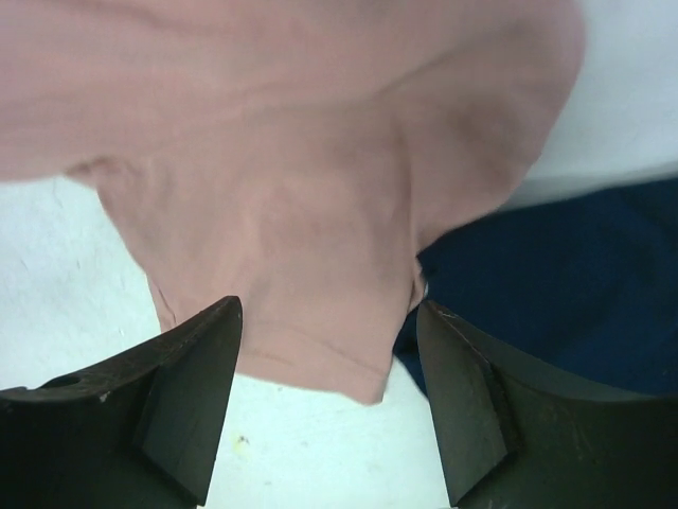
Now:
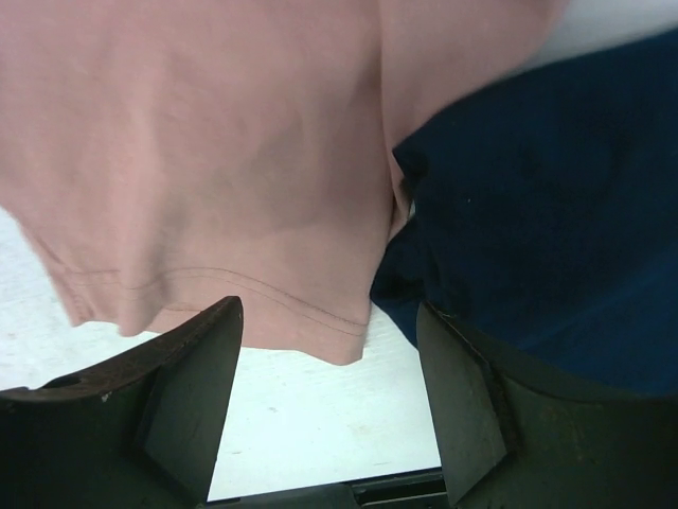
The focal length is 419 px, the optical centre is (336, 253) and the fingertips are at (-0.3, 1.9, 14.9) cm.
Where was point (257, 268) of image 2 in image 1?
[311, 326]
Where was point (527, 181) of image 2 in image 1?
[501, 279]
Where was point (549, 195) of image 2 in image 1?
[516, 289]
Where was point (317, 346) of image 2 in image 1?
[348, 388]
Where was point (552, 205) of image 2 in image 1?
[518, 295]
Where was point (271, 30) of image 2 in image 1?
[343, 176]
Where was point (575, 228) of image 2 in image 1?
[535, 312]
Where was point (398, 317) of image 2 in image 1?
[413, 369]
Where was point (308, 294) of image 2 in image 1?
[346, 348]
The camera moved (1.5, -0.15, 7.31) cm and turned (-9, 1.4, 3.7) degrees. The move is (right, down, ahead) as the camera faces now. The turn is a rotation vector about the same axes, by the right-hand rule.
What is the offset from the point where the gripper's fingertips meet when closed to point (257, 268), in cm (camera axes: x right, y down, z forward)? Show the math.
Match in image 1: (311, 326)
Lens distortion: small
Without the rotation = (311, 326) rotated by (9, -1.4, -3.7) degrees = (304, 261)
Shift in x = 304 - 257 = 47 px
Pixels from centre = 304 - 336 = -32 px
Depth = (focal length × move right - pixels from centre × move ahead) / shift = (419 × 1.5 - (-32) × 7.31) / 47 = (628.5 - (-233.92)) / 47 = 862.42 / 47 = 18.3 cm
Right of the camera = (x - centre x) × depth / focal length = (257 - 336) × 18.3 / 419 = -3.5 cm
Down from the camera = (y - centre y) × depth / focal length = (268 - 253) × 18.3 / 419 = 0.7 cm
Offset = (right, down, depth) - fingertips = (-3.5, 0.7, 18.3) - (-0.3, 1.9, 14.9) = (-3.2, -1.2, 3.4) cm
Is that point where the fingertips would close? no
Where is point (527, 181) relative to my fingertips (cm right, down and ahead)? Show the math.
Match in image 1: (501, 279)
Lens distortion: small
Without the rotation = (501, 279) rotated by (9, -1.4, -3.7) degrees = (489, 203)
Shift in x = 489 - 527 = -38 px
Pixels from centre = 489 - 336 = 153 px
Depth = (focal length × move right - pixels from centre × move ahead) / shift = (419 × 1.5 - 153 × 7.31) / (-38) = (628.5 - 1118.43) / (-38) = -489.93 / (-38) = 12.9 cm
Right of the camera = (x - centre x) × depth / focal length = (527 - 336) × 12.9 / 419 = 5.9 cm
Down from the camera = (y - centre y) × depth / focal length = (181 - 253) × 12.9 / 419 = -2.2 cm
Offset = (right, down, depth) - fingertips = (5.9, -2.2, 12.9) - (-0.3, 1.9, 14.9) = (6.2, -4.1, -2.0) cm
Is that point where the fingertips would close? no
